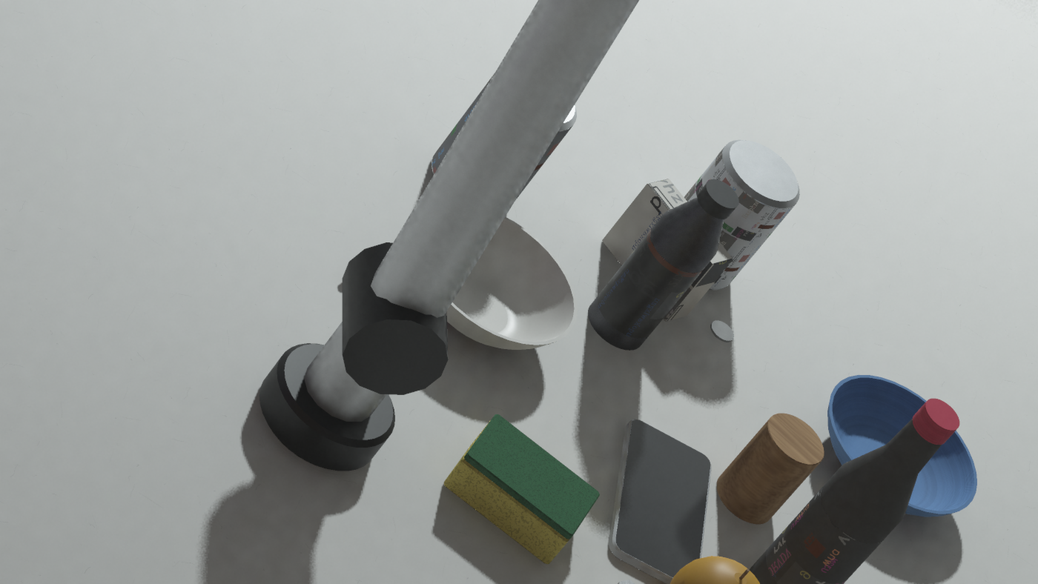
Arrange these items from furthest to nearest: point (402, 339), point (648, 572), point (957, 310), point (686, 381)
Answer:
1. point (957, 310)
2. point (686, 381)
3. point (648, 572)
4. point (402, 339)

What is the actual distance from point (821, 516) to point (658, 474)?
15.8 cm

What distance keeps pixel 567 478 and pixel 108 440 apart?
0.369m

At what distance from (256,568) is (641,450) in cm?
41.9

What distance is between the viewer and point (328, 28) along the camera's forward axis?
3.258 m

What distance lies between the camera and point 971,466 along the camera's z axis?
3.257 metres

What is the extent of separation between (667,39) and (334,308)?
614 millimetres

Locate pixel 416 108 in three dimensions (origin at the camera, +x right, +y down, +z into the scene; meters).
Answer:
(-0.083, -0.148, 3.247)

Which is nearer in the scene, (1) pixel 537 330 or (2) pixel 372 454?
(2) pixel 372 454

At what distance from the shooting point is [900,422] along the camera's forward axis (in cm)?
328.3

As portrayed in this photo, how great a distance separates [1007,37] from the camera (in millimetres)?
3839

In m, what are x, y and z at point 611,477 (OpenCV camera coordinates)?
(0.070, 0.141, 3.056)

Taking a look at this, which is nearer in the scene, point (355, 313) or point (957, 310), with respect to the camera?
point (355, 313)

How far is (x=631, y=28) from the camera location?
349.8 cm

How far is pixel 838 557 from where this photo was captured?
117.26 inches

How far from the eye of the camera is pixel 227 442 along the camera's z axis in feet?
9.354

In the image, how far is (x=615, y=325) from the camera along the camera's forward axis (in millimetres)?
3160
